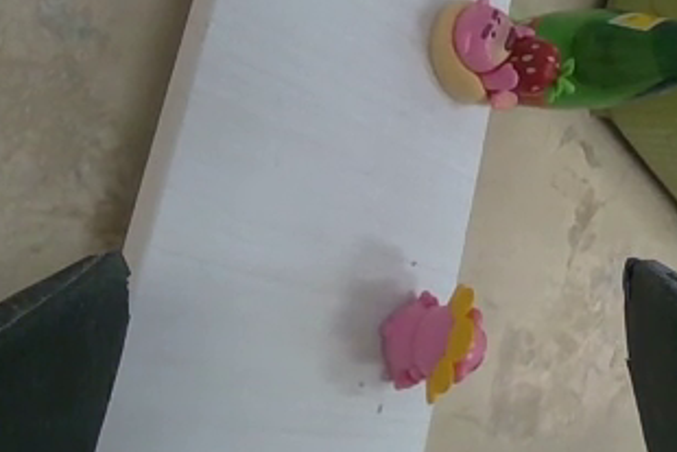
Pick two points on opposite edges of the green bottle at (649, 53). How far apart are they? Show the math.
Real size ≈ 5.0 cm
Endpoints: (649, 16), (649, 94)
Size in pixels = 94 - 16 = 78 px
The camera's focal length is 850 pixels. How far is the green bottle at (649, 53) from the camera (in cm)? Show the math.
Depth = focal length × real size / size in pixels = 850 × 5.0 / 78 = 54.5 cm
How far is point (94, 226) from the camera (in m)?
0.377
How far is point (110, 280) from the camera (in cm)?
13.8
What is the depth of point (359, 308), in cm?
41.4
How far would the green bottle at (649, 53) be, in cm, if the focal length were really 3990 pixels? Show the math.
Depth = focal length × real size / size in pixels = 3990 × 5.0 / 78 = 255.8 cm
